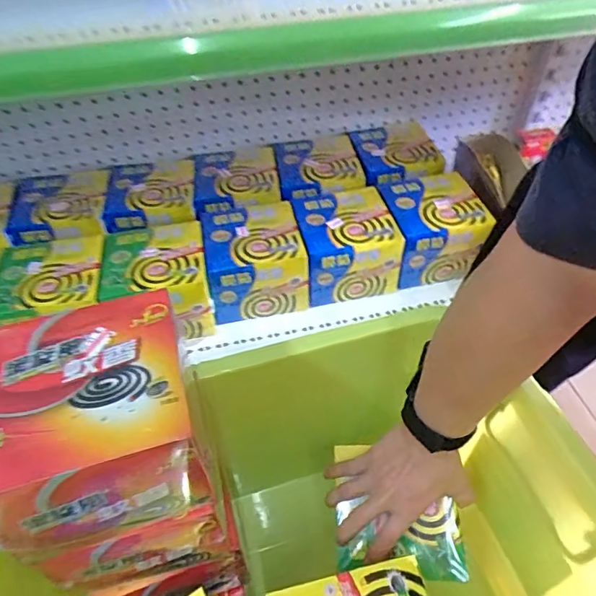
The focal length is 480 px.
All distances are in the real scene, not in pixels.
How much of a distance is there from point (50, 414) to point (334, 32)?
35.7 centimetres

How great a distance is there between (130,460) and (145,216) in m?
0.511

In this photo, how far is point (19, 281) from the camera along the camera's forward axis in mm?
609

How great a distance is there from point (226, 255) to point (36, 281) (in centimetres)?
24.0

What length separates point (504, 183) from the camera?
0.844 meters

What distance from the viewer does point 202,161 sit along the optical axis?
2.662 feet

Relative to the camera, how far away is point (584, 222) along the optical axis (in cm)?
24.4

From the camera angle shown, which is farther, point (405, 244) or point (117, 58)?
point (405, 244)

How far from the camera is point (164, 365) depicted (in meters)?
0.315

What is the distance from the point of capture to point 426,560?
0.491 meters

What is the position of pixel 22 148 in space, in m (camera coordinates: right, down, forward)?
(-0.429, -0.233, 0.751)

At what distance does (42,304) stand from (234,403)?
27.1 cm

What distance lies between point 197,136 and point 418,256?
416mm

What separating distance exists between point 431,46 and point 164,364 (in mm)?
346

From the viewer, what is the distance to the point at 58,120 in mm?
732

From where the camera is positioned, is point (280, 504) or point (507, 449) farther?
point (280, 504)

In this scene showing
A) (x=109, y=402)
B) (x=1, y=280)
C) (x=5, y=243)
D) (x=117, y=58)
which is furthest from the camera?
(x=5, y=243)

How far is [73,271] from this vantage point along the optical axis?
62.4 centimetres

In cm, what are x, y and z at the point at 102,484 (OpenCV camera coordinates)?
(-11.6, 11.0, 28.4)

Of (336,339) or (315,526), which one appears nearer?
(336,339)

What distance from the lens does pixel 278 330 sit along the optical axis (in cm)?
68.7

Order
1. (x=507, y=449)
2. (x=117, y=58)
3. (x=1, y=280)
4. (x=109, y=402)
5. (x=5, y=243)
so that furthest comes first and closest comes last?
1. (x=5, y=243)
2. (x=1, y=280)
3. (x=507, y=449)
4. (x=117, y=58)
5. (x=109, y=402)

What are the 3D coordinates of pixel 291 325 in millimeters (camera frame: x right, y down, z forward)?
(-9, 40, 693)
